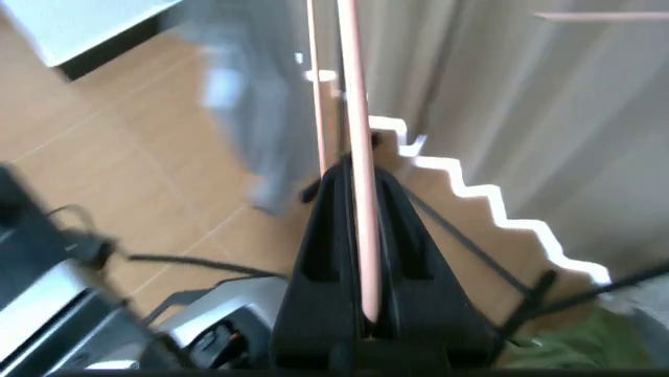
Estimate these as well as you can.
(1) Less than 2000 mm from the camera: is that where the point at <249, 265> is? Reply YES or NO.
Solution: YES
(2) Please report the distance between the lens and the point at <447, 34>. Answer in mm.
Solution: about 829 mm
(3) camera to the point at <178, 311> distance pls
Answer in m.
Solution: about 0.837 m
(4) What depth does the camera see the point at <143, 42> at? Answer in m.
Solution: about 1.567 m
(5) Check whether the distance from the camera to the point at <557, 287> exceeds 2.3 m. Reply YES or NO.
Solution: NO
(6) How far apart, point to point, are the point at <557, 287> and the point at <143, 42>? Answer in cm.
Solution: about 190.5 cm
